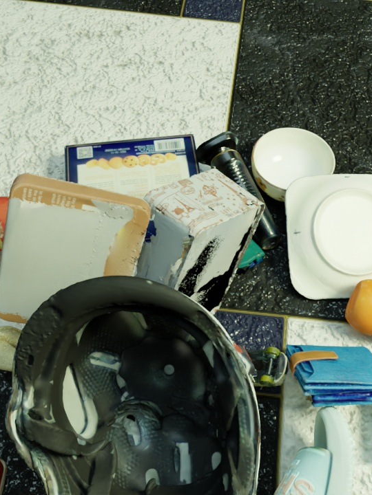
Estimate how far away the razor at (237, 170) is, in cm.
84.1
